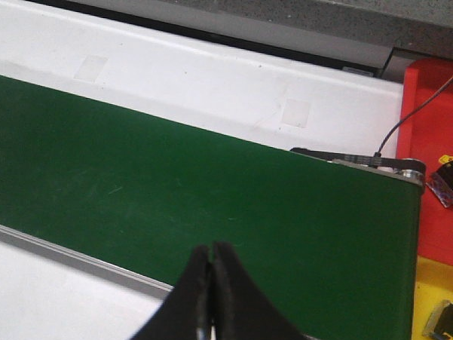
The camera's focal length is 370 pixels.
[request] Teleop check — nudging the hand 800 mm forward, would it still be short of the red plastic tray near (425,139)? Return JSON.
[reply] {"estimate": false}
[request] sideways offset the red plastic tray vs gripper
In mm, please. Return JSON. Use signs: + is right.
[reply] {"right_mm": 237}
